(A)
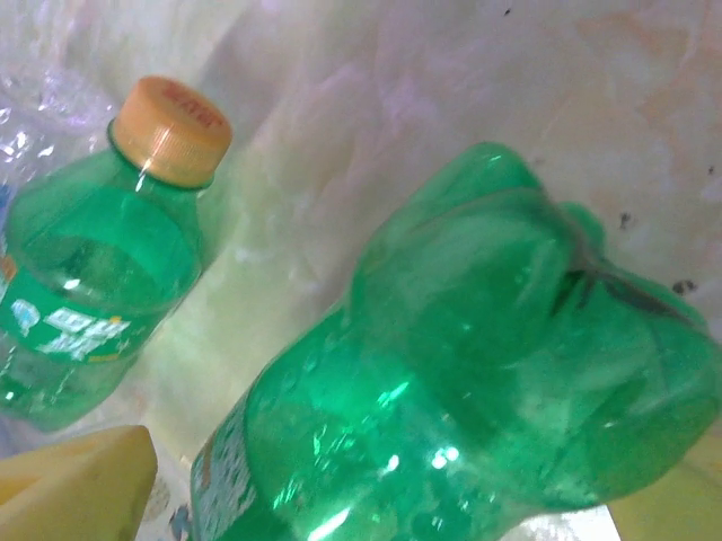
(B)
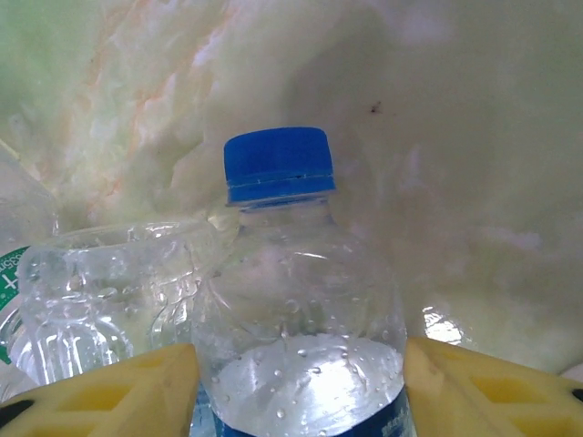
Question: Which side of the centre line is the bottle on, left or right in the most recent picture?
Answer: left

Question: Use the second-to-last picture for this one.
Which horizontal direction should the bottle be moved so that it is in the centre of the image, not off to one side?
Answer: right

